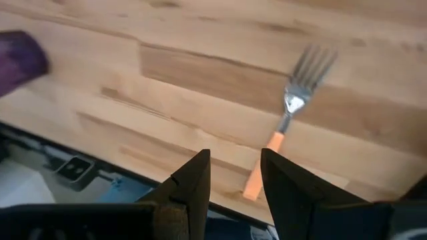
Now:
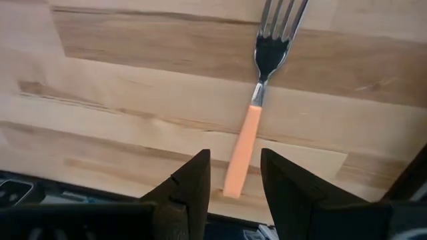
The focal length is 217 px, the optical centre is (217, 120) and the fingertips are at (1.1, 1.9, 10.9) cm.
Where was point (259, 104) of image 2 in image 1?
[283, 132]
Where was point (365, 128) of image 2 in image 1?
[366, 162]
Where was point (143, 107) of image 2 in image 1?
[191, 119]
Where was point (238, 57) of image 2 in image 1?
[271, 95]
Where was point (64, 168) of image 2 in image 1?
[118, 154]
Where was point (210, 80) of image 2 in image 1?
[247, 108]
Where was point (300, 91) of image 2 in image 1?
[317, 127]
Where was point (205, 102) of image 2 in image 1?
[240, 123]
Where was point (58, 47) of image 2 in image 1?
[137, 68]
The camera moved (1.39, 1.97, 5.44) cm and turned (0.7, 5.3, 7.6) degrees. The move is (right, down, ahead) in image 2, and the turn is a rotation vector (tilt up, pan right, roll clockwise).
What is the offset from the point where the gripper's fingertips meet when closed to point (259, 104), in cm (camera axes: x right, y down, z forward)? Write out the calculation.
Match in image 1: (283, 132)
Lens distortion: small
Corrected for the turn = (283, 132) rotated by (-0.7, -5.3, -7.6) degrees = (263, 127)
Shift in y = 127 − 104 = 23 px
Pixels from centre = 127 − 120 = 7 px
Depth = (focal length × move down − pixels from centre × move ahead) / shift = (217 × 1.97 − 7 × 5.44) / 23 = (427.49 − 38.08) / 23 = 389.41 / 23 = 16.9 cm
Right of the camera = (x − centre x) × depth / focal length = (259 − 217) × 16.9 / 217 = 3.3 cm
Down from the camera = (y − centre y) × depth / focal length = (104 − 120) × 16.9 / 217 = -1.2 cm
Offset = (right, down, depth) − fingertips = (3.3, -1.2, 16.9) − (1.1, 1.9, 10.9) = (2.2, -3.1, 6.0) cm
Would the fingertips close on that exact spot? no
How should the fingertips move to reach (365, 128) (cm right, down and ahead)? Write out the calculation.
Match in image 1: (366, 162)
Lens distortion: small
Corrected for the turn = (366, 162) rotated by (-0.7, -5.3, -7.6) degrees = (343, 145)
Shift in x = 343 − 365 = -22 px
Pixels from centre = 343 − 217 = 126 px
Depth = (focal length × move right − pixels from centre × move ahead) / shift = (217 × 1.39 − 126 × 5.44) / (-22) = (301.63 − 685.44) / (-22) = -383.81 / (-22) = 17.4 cm
Right of the camera = (x − centre x) × depth / focal length = (365 − 217) × 17.4 / 217 = 11.9 cm
Down from the camera = (y − centre y) × depth / focal length = (128 − 120) × 17.4 / 217 = 0.6 cm
Offset = (right, down, depth) − fingertips = (11.9, 0.6, 17.4) − (1.1, 1.9, 10.9) = (10.8, -1.3, 6.5) cm
Would the fingertips close on that exact spot? no
